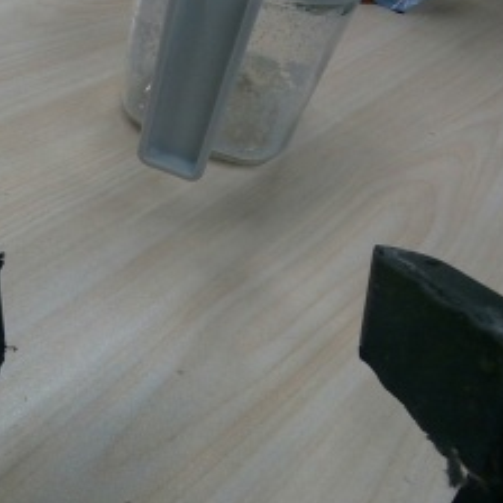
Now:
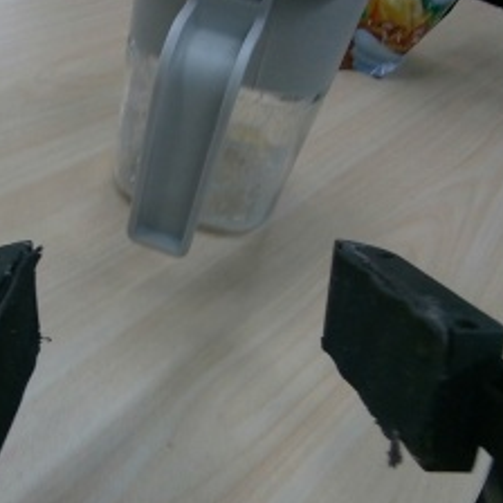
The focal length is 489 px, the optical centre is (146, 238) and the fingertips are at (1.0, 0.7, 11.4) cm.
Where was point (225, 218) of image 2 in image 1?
[239, 149]
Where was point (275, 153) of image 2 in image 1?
[297, 72]
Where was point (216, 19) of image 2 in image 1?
out of view
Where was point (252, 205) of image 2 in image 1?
[267, 136]
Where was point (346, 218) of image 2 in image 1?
[365, 153]
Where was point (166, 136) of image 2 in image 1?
[183, 46]
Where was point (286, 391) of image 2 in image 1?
[301, 322]
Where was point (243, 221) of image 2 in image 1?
[258, 152]
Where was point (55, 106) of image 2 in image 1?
[60, 30]
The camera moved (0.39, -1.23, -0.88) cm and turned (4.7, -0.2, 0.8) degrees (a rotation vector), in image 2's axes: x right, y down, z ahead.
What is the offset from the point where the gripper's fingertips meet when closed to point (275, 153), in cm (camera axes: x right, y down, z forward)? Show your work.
In image 1: (297, 72)
Lens distortion: small
With the camera's turn undone = (297, 72) rotated by (-4.7, 0.2, -0.8) degrees = (293, 113)
Shift in y = 113 − 153 = -40 px
Pixels from centre = 113 − 238 = -125 px
Depth = (focal length × move down − pixels from centre × move ahead) ÷ shift = (489 × (-1.23) − (-125) × (-0.88)) ÷ (-40) = (-601.47 − 110) ÷ (-40) = -711.47 ÷ (-40) = 17.8 cm
Right of the camera = (x − centre x) × depth ÷ focal length = (275 − 146) × 17.8 ÷ 489 = 4.7 cm
Down from the camera = (y − centre y) × depth ÷ focal length = (153 − 238) × 17.8 ÷ 489 = -3.1 cm
From the fingertips = (right, down, depth) − fingertips = (4.7, -3.1, 17.8) − (1.0, 0.7, 11.4) = (3.7, -3.8, 6.4) cm
Between the fingers? no
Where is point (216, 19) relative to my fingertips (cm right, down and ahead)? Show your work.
In image 1: out of view, so can't triangulate
Estimated depth ≈ 13.7 cm
Right of the camera = (x − centre x) × depth ÷ focal length = (216 − 146) × 13.7 ÷ 489 = 2.0 cm
Down from the camera = (y − centre y) × depth ÷ focal length = (19 − 238) × 13.7 ÷ 489 = -6.1 cm
From the fingertips = (right, down, depth) − fingertips = (2.0, -6.1, 13.7) − (1.0, 0.7, 11.4) = (1.0, -6.8, 2.3) cm
Between the fingers? no
